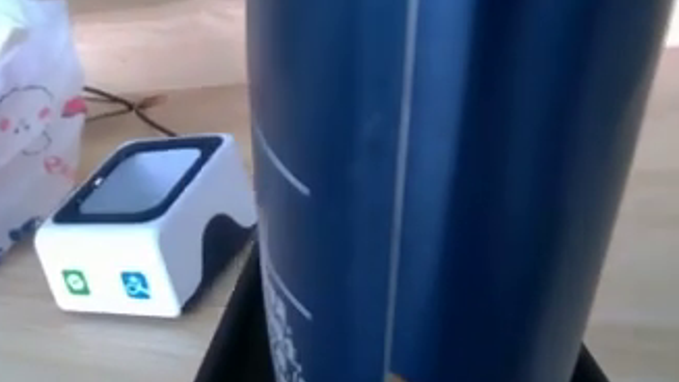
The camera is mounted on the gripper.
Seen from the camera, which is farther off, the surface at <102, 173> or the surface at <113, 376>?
The surface at <102, 173>.
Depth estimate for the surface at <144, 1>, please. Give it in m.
0.74 metres.
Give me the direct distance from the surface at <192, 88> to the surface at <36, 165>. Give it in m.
0.27 metres.
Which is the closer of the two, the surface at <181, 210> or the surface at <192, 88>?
The surface at <181, 210>.
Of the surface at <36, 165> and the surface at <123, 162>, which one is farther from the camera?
The surface at <36, 165>.
